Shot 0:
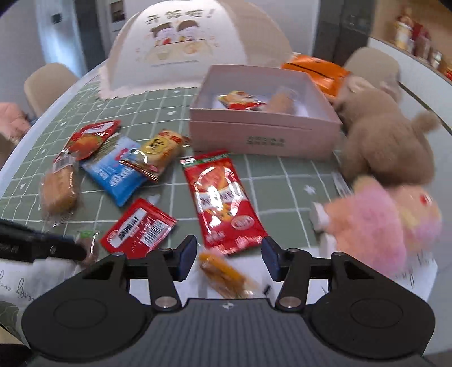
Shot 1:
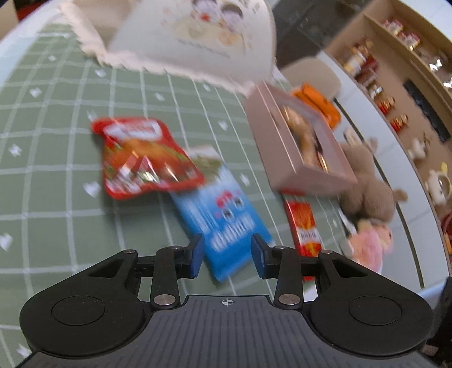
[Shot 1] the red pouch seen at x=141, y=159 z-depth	18.9 centimeters
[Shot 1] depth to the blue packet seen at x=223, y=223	21.8 centimeters
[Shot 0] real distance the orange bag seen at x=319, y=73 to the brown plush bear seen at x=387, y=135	28.4 centimeters
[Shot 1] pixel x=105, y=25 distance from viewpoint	31.0 centimeters
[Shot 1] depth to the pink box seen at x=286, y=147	29.5 centimeters
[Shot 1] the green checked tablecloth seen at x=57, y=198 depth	14.9 centimeters
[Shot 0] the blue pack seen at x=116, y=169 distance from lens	24.9 centimeters
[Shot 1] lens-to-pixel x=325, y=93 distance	112.6 centimeters
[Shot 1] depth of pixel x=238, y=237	22.0 centimeters
